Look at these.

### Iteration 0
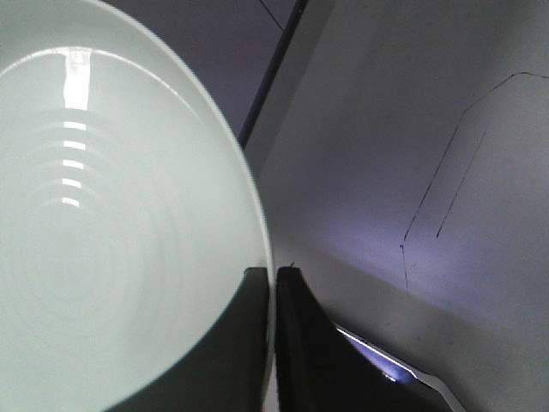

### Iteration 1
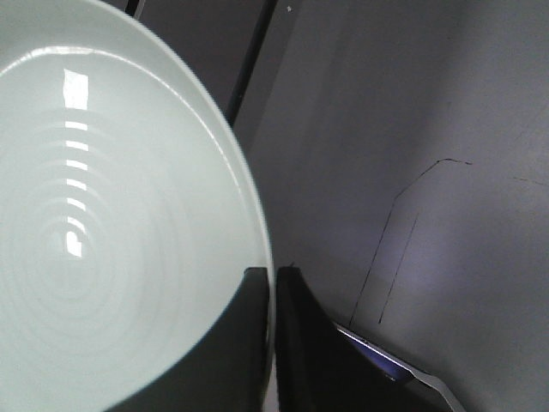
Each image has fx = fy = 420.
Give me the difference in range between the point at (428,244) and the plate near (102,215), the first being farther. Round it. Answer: Roughly 89 cm farther from the camera.
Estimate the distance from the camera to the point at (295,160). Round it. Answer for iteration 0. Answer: Roughly 121 cm.
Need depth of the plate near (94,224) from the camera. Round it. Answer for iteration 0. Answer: Estimated at 15 cm.
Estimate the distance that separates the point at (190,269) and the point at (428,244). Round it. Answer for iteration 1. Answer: 99 cm
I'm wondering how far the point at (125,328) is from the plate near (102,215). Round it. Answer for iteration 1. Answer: 4 cm
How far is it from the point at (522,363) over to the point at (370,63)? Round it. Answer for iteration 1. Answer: About 83 cm.
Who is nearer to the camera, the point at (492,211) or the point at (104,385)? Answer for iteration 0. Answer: The point at (104,385), by the look of it.
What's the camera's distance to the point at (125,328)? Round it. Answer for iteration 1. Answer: Roughly 15 cm.
